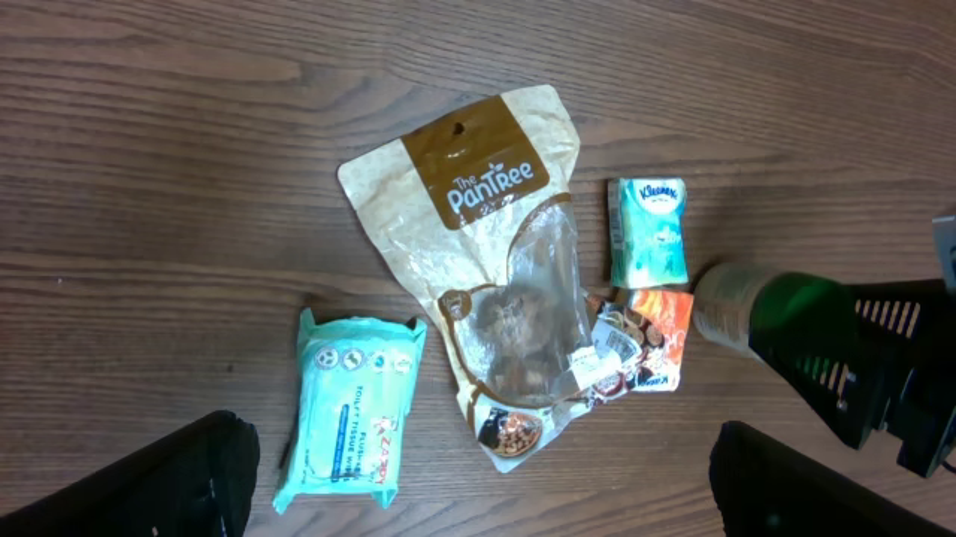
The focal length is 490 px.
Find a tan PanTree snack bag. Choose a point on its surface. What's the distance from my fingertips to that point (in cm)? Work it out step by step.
Where the fingertips would meet: pixel (475, 441), depth ≈ 9.5 cm
Tan PanTree snack bag: pixel (456, 191), depth ≈ 28.5 cm
Ahead = object depth - fingertip depth = 28.5 - 9.5 = 19.0 cm
Right of the fingertips ≈ -1.3 cm
Down from the fingertips ≈ -8.0 cm
Straight-line distance = sqrt(ahead^2 + right^2 + down^2) = sqrt(19.0^2 + (-1.3)^2 + (-8.0)^2) = 20.7 cm
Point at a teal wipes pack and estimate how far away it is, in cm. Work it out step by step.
Position in the image: (360, 352)
Edges: (339, 492), (364, 318)
Apparent size = sqrt((364 - 339)^2 + (492 - 318)^2) = 176 px
Real size ≈ 10.8 cm
Distance from the camera = focal length * real size / apparent size = 490 * 10.8 / 176 = 30.1 cm
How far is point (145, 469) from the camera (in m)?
0.069
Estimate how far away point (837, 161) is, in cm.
40.4
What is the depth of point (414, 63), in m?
0.298
